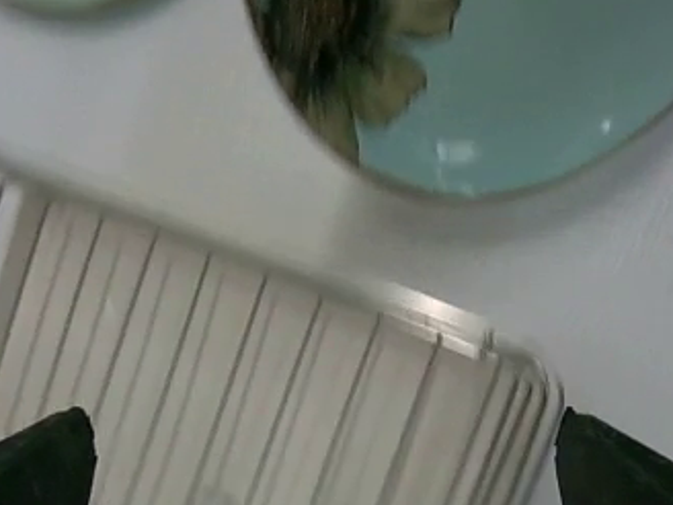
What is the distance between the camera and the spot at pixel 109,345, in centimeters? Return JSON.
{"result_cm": 44.3}

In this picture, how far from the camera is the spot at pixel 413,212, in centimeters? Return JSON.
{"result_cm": 42.7}

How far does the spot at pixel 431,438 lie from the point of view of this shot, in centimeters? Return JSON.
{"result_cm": 40.5}

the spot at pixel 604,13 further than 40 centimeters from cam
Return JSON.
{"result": false}

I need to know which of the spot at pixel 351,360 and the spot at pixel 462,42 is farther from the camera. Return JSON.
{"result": "spot at pixel 351,360"}

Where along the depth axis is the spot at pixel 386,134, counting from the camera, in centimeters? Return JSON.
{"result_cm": 29.8}

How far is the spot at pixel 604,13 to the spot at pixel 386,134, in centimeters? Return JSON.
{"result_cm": 9.1}

